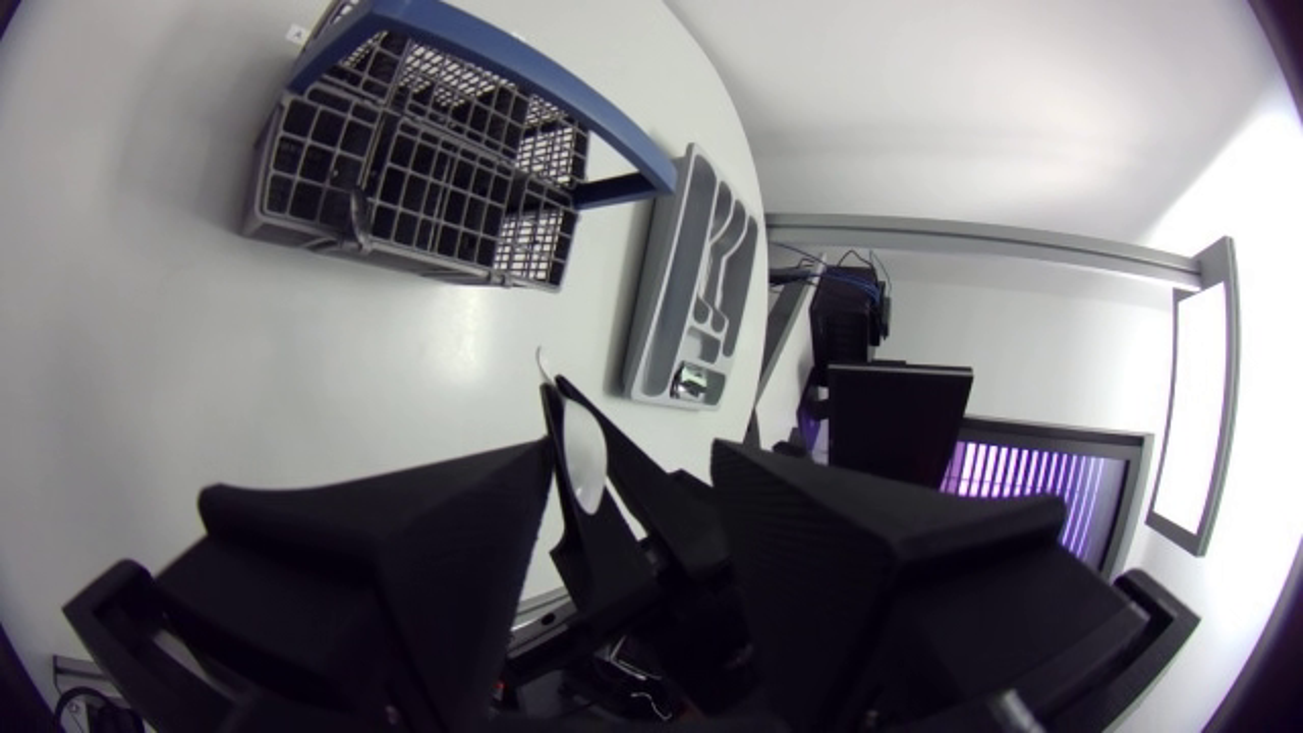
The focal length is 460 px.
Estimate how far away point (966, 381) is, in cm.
104.0
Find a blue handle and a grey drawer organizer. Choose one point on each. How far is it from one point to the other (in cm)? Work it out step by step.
Blue handle: at (432, 21), depth: about 12.8 cm
Grey drawer organizer: at (703, 235), depth: about 65.6 cm
Offset across the image: about 17.8 cm
Depth offset = 65.6 - 12.8 = 52.8 cm
Total distance = sqrt(offset across the image^2 + depth offset^2) = sqrt(17.8^2 + 52.8^2) = 55.7 cm
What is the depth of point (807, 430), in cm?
152.6
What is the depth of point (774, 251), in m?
1.597
